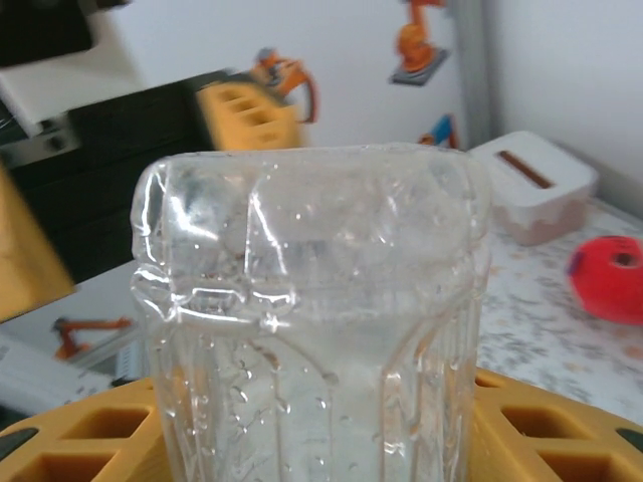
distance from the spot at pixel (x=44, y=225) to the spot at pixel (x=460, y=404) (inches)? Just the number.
6.7

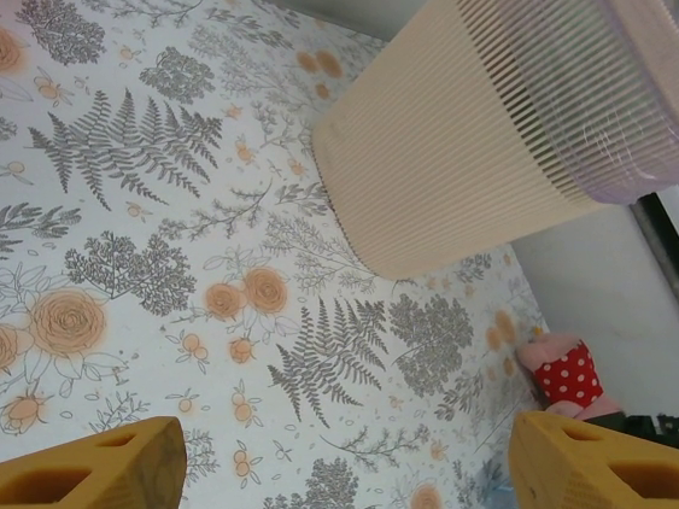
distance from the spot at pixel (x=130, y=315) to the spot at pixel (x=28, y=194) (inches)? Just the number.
3.8

